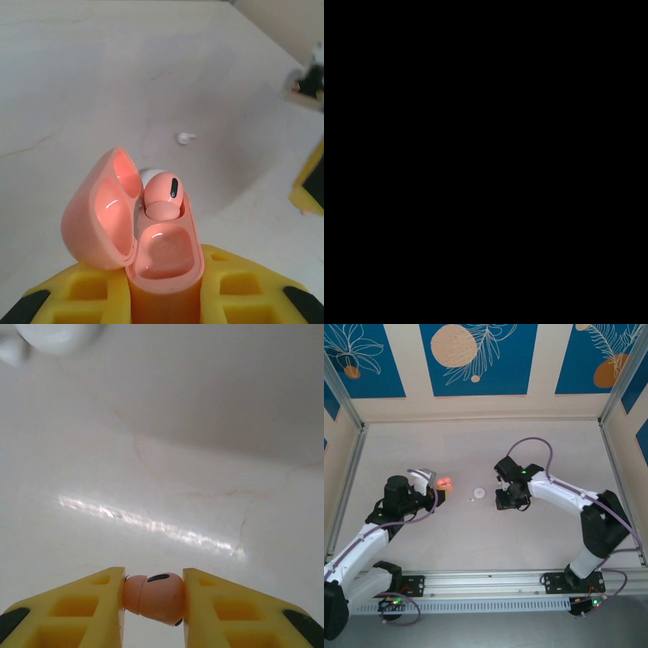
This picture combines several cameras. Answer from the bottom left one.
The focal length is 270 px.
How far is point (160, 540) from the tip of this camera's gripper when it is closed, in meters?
0.08

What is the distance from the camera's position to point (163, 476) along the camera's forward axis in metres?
0.16

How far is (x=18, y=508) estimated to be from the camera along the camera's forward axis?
185 mm

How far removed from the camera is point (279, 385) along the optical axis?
132 mm

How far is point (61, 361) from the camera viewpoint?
0.488 feet

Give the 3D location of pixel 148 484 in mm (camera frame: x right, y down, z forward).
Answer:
(-8, -1, 160)

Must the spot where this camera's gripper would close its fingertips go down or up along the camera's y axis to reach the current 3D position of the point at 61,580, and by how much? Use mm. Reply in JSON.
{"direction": "down", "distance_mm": 37}

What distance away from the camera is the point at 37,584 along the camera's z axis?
0.20 metres

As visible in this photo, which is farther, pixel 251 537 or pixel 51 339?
pixel 251 537

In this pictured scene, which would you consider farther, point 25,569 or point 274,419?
point 25,569

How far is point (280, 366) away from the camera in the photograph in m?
0.13

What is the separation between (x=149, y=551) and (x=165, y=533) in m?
0.02

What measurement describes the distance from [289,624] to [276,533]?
0.337 feet

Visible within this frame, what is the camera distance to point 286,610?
0.06 metres

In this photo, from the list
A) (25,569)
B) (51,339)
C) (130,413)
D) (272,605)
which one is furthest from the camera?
(25,569)

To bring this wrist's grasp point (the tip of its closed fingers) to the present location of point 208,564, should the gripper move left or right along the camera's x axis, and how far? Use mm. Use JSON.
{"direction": "right", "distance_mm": 32}

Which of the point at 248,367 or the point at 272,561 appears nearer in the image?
the point at 248,367

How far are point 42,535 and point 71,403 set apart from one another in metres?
0.10

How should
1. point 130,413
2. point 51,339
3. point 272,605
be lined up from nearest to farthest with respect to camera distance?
1. point 272,605
2. point 51,339
3. point 130,413

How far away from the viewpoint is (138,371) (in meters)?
0.14

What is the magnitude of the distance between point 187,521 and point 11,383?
13.8 centimetres

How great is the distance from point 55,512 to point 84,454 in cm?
4.9

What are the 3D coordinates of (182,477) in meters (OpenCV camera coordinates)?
(0.012, -0.005, 0.155)

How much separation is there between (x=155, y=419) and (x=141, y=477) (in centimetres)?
3.5

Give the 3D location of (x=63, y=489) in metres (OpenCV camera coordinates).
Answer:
(-0.065, 0.002, 0.173)

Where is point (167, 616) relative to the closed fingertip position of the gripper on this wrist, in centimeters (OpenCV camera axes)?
(0.4, 0.7, -1.2)

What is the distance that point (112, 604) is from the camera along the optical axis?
0.215 ft
